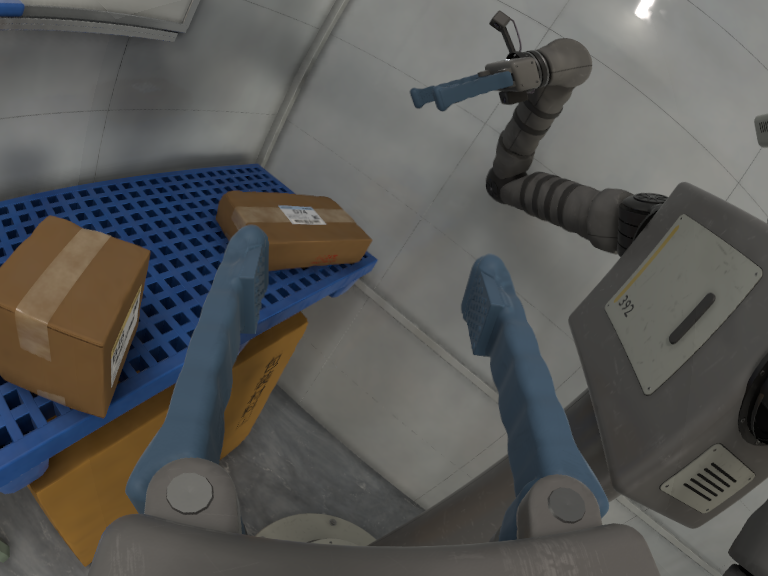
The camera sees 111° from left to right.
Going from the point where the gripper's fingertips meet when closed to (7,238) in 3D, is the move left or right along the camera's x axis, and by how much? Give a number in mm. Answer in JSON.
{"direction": "left", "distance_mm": 633}

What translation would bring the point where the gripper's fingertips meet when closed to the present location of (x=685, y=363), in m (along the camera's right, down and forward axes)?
(0.275, 0.074, 0.102)

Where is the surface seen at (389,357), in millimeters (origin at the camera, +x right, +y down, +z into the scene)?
(17, 215, 1215)

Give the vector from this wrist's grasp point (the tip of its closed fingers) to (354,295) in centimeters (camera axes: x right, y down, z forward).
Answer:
(-8.3, 2.9, 102.7)

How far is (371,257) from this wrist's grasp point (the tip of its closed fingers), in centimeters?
88.9

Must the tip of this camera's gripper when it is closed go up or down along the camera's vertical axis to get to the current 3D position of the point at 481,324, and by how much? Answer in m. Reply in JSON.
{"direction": "down", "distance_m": 0.021}

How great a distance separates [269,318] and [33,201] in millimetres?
544

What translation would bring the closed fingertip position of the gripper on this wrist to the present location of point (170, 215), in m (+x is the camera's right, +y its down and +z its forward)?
(-0.445, -0.147, 0.572)

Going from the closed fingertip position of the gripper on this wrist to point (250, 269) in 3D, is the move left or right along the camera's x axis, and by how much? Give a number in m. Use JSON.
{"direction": "left", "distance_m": 0.042}

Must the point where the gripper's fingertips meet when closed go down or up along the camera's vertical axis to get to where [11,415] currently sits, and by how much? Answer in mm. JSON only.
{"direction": "down", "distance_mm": 158}

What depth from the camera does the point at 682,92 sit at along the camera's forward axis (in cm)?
65.7

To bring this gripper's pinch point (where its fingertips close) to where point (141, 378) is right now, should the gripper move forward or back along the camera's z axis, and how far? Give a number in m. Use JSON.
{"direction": "forward", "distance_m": 0.284}

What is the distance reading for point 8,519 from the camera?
57.3 cm

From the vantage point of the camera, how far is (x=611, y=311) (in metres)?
0.437

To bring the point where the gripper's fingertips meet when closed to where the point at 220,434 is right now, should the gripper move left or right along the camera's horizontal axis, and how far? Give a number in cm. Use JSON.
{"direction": "left", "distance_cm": 3.6}

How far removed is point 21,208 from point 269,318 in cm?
55.8

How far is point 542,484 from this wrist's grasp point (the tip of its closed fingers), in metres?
0.121

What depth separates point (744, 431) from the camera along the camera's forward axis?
0.714 feet

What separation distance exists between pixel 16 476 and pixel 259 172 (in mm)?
1005

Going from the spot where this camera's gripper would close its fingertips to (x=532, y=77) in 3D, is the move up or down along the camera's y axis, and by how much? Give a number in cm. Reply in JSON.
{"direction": "up", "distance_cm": 30.0}
